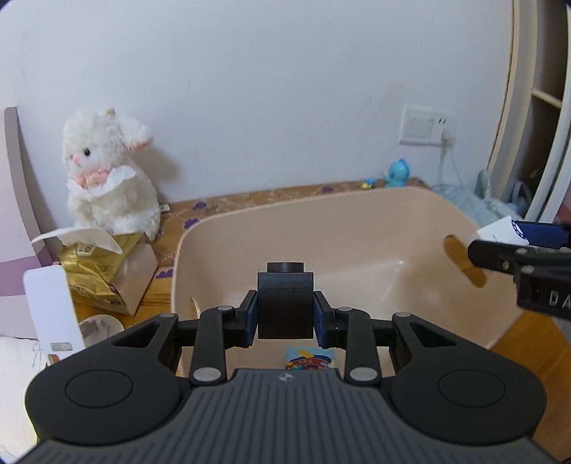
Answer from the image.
Input: Pick the farther one: the black block near (x=284, y=303) or the gold tissue pack near (x=96, y=268).
Output: My answer is the gold tissue pack.
Input: Pick the farther one: the beige plastic bin near (x=357, y=221) or the spot at (x=230, y=176).
Output: My answer is the spot at (x=230, y=176).
Input: Pick the farther one: the white plush rabbit near (x=107, y=171) or the colourful card near (x=309, y=357).
Output: My answer is the white plush rabbit.
Input: Pick the farther one: the spot at (x=132, y=175) or the spot at (x=343, y=118).
Output: My answer is the spot at (x=343, y=118).
